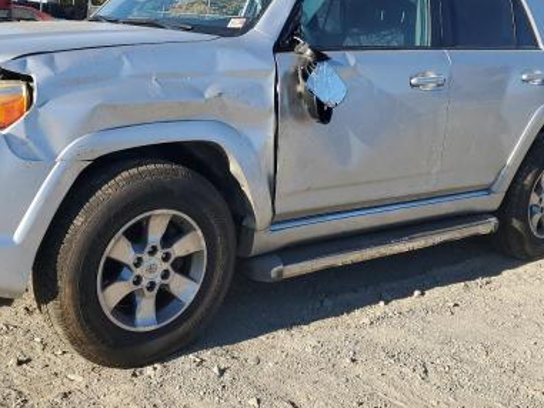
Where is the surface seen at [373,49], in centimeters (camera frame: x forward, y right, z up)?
(362, 51, 78)

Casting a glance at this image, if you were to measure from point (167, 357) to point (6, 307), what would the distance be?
3.21ft

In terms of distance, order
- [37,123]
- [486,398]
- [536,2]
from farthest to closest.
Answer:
1. [536,2]
2. [486,398]
3. [37,123]

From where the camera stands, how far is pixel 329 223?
3.58 m

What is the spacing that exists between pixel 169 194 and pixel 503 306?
6.99 feet

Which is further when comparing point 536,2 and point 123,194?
point 536,2

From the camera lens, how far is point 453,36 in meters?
4.07

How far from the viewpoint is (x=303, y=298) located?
3966mm

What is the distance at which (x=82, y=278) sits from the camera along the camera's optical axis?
279 cm

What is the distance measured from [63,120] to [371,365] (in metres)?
1.70

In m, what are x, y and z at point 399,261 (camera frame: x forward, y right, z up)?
(4.71, 0.82, -0.37)

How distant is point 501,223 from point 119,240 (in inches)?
109

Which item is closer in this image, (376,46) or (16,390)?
(16,390)

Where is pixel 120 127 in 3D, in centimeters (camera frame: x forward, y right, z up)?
(281, -60, 30)

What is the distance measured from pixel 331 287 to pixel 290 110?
1.30 m

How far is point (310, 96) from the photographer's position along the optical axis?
3264 millimetres

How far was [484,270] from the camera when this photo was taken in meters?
4.66

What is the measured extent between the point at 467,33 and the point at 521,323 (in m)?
1.65

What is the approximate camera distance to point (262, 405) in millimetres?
2874

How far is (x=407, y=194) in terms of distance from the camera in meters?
3.96

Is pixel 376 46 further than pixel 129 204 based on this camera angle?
Yes

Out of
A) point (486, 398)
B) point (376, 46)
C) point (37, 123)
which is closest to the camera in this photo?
point (37, 123)

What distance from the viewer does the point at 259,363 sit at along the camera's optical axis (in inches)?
126
